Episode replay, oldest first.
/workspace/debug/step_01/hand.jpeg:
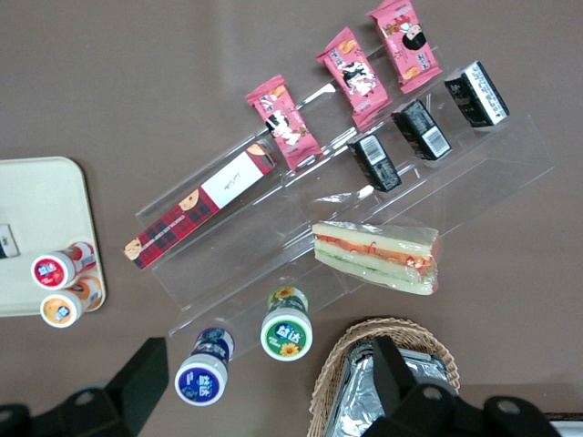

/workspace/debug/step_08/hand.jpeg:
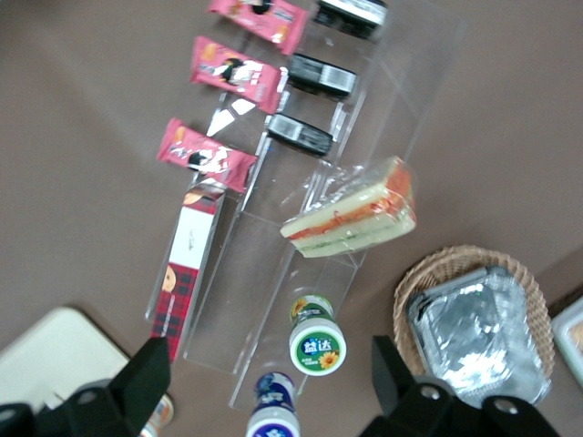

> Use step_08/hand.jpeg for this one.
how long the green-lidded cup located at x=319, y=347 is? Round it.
about 9 centimeters
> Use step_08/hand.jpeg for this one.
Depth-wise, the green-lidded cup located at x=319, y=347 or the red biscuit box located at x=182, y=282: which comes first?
the green-lidded cup
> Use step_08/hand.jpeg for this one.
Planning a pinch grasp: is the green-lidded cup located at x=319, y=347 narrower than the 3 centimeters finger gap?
nope
